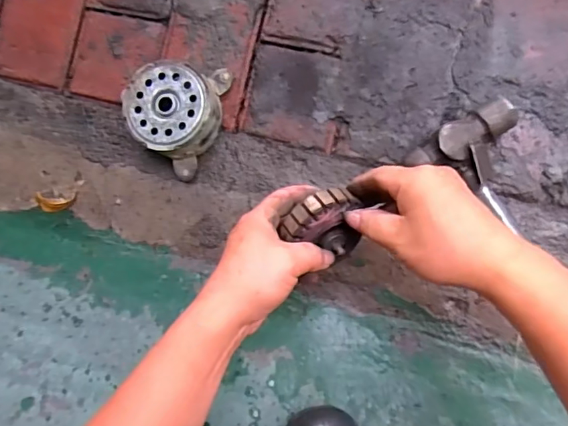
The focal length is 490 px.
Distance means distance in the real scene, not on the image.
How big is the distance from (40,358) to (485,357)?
0.492 metres

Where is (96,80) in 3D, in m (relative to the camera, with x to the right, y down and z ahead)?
(-0.244, -0.173, 0.630)

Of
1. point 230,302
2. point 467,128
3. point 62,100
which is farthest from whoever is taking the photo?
point 62,100

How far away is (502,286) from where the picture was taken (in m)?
0.319

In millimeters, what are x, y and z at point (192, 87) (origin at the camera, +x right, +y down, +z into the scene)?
(-101, -138, 538)

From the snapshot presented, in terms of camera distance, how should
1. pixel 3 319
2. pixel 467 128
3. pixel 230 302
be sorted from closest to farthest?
pixel 230 302 → pixel 467 128 → pixel 3 319

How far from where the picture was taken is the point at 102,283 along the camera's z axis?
0.581 metres

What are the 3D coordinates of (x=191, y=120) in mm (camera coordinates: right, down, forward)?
(-101, -102, 536)

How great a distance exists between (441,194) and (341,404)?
0.916ft

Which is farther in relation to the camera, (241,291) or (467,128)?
(467,128)

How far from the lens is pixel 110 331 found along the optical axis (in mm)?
556

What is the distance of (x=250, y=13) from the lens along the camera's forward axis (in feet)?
1.950

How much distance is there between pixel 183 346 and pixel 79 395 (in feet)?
0.844

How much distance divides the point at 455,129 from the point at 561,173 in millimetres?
134

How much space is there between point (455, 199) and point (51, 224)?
19.46 inches

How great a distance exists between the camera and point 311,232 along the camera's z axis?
41.0cm

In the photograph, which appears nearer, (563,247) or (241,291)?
(241,291)

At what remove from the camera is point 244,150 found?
587mm

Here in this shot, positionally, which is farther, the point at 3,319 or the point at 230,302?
the point at 3,319

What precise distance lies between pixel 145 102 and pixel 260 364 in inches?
12.47

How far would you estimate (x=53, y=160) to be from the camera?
0.622 meters

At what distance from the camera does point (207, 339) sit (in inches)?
13.83

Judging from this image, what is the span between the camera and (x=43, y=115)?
0.633 meters
